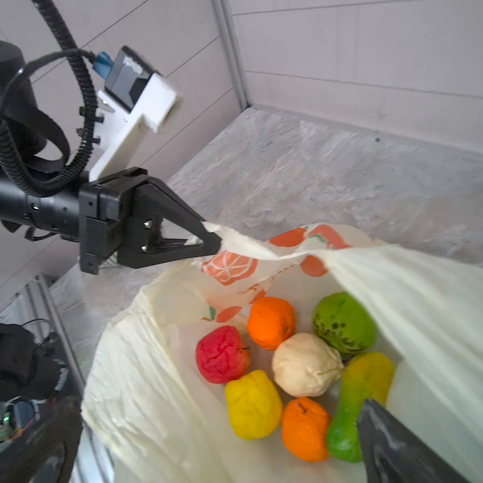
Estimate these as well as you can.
If the next step is backing off from the bumpy green ball near (344, 324), which way, right or left in the camera image, should the gripper head?

left

Scanning sideways across the image, starting from which edge, left or right, would the bumpy green ball near (344, 324) turn up sooner?

right

